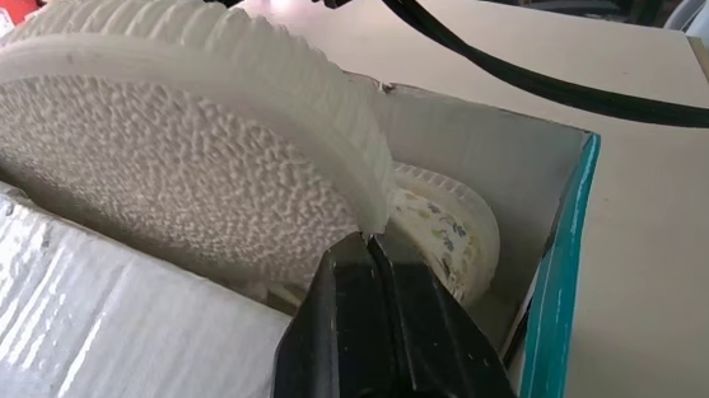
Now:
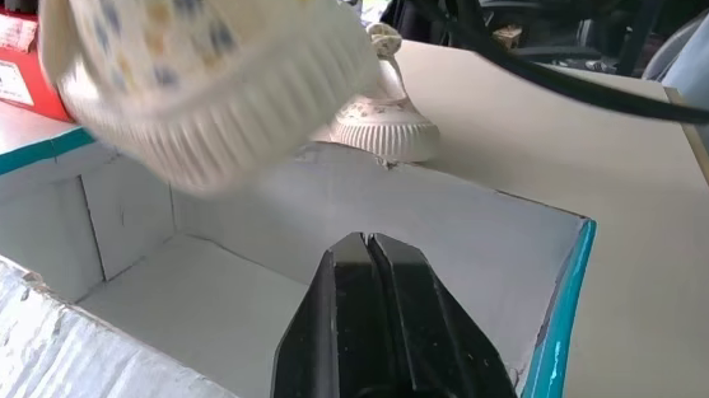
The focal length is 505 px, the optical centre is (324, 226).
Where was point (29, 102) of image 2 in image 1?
hidden
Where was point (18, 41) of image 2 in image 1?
out of view
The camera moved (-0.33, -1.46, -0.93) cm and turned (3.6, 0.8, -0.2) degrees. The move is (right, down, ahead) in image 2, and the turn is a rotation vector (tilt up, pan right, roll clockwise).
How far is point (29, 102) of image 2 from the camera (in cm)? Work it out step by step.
Same point in image 1: hidden, so can't triangulate
Depth ≈ 42.6 cm
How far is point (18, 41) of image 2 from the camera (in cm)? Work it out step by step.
Same point in image 1: out of view, so can't triangulate
Depth ≈ 38.3 cm
